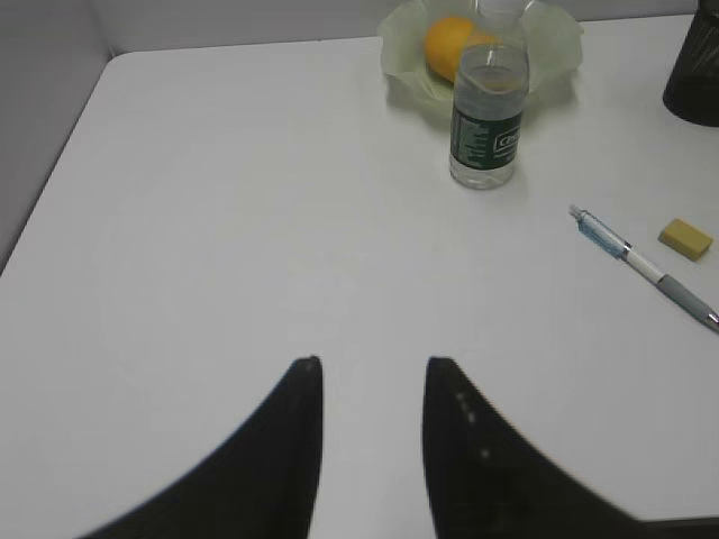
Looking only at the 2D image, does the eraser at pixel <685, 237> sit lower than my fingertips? No
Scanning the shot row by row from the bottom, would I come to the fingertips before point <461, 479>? No
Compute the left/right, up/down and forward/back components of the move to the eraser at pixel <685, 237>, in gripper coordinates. 25.2 cm to the right / 7.5 cm down / 31.3 cm forward
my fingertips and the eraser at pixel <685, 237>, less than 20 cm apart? No
